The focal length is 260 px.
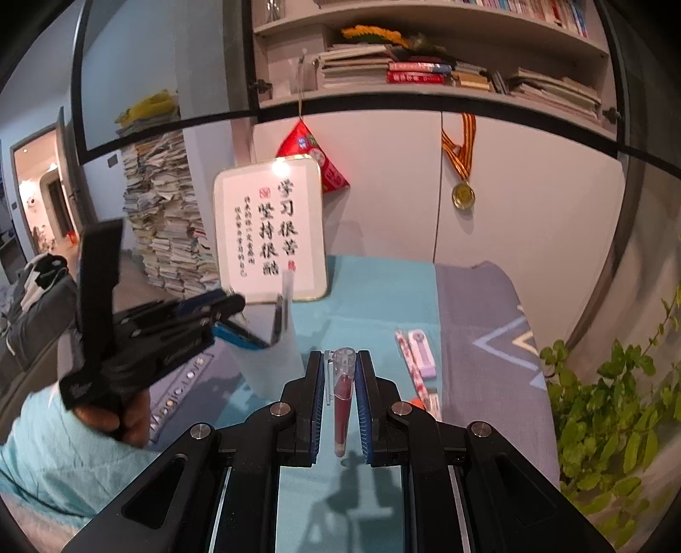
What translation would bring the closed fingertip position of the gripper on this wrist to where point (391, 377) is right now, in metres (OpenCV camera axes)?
(0.063, 0.069, 0.173)

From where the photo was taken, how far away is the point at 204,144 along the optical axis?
62.8cm

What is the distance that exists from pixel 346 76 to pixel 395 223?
1.400ft

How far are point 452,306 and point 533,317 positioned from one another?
1.555 ft

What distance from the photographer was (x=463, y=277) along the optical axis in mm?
458

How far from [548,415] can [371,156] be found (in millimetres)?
620

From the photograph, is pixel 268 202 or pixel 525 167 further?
pixel 525 167

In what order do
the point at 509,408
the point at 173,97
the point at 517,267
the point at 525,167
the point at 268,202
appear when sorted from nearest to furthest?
the point at 509,408 → the point at 268,202 → the point at 525,167 → the point at 517,267 → the point at 173,97

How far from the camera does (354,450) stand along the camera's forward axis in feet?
0.755

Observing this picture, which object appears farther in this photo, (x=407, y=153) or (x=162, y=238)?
(x=162, y=238)

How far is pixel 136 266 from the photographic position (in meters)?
1.761

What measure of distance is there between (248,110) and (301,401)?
76.6 cm

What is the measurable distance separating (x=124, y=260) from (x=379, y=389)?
9.411 ft

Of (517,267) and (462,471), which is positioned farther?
(517,267)

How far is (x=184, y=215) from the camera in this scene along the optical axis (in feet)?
3.185

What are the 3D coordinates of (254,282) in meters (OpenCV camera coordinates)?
(-0.143, -0.014, 0.428)

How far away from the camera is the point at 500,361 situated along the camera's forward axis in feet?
0.967

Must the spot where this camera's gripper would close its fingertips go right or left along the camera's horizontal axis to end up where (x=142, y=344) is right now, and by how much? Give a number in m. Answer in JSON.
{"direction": "left", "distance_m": 0.121}

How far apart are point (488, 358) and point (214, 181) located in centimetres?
51.5

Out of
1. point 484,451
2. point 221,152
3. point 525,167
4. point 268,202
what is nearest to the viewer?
point 484,451

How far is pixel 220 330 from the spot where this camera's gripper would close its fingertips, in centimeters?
15.5

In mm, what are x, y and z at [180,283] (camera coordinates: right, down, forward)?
(-894, -41, 1291)

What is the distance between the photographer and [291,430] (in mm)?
72

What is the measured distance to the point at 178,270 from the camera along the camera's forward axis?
123.0 cm

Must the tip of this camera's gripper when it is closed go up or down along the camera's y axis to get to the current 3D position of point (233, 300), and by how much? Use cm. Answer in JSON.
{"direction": "up", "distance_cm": 2.8}

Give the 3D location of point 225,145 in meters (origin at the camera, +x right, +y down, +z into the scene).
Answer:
(-0.320, -0.414, 0.610)

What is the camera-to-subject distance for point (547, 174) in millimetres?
420
